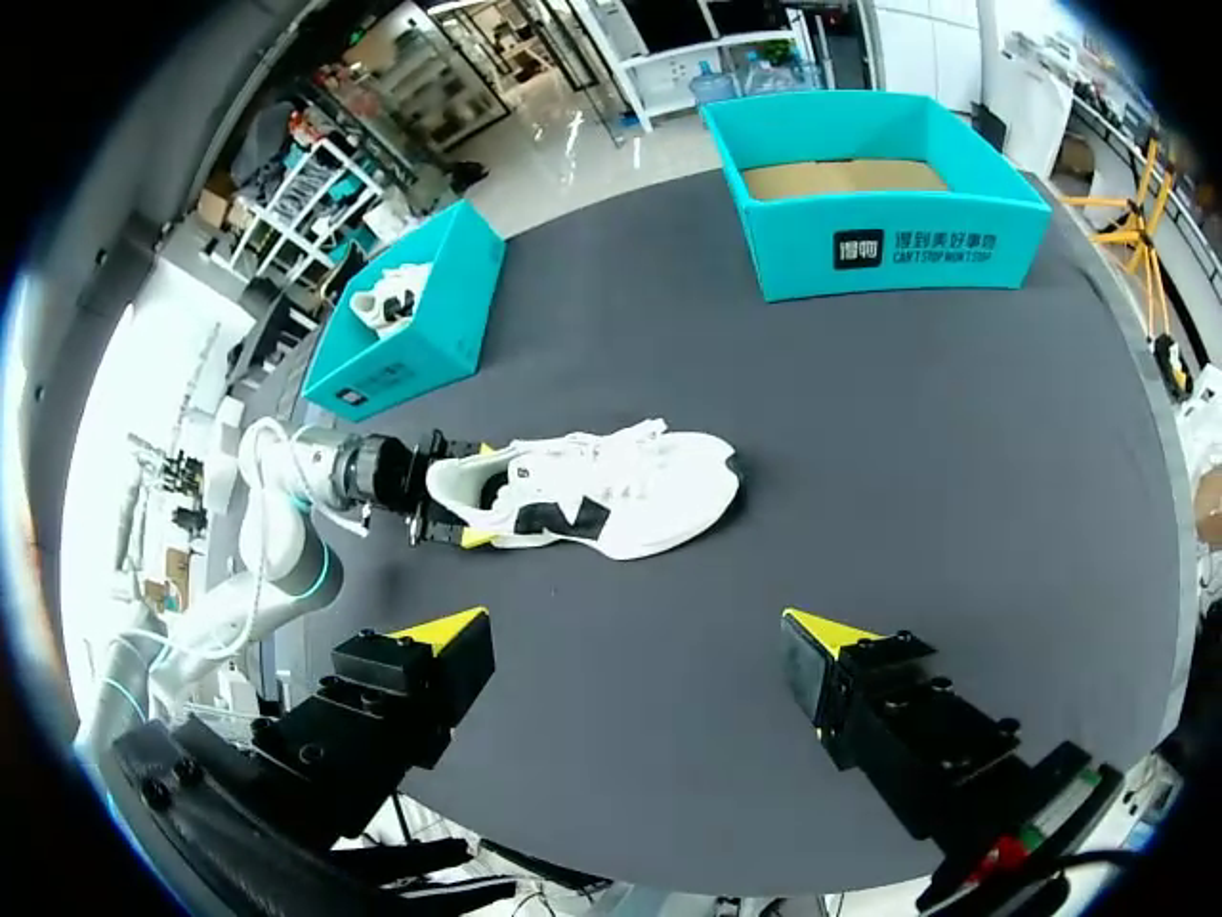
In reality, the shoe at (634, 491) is 0.105 m wide.
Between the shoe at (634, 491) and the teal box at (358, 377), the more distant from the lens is the teal box.
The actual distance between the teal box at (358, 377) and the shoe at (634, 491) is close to 0.512 m.
